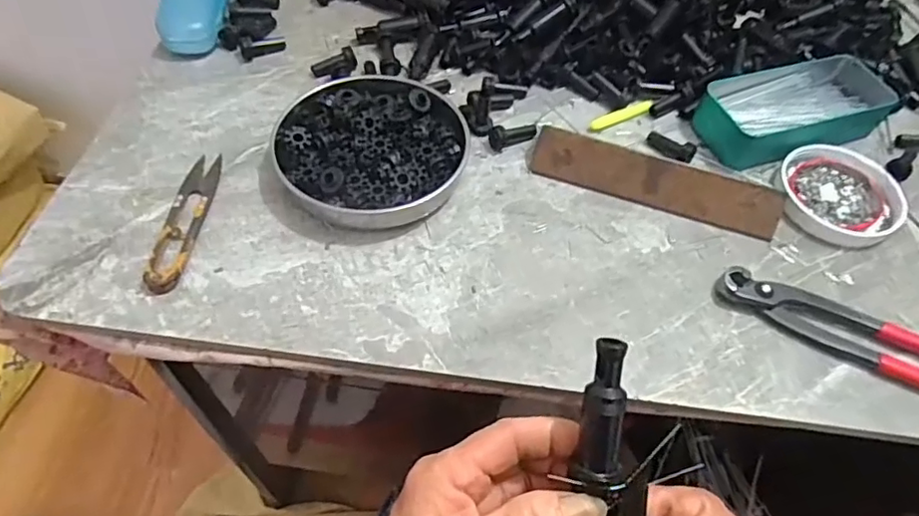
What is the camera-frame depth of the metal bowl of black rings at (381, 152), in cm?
43.8
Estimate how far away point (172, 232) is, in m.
0.399
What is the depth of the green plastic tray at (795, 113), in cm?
48.0
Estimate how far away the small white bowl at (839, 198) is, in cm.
45.2
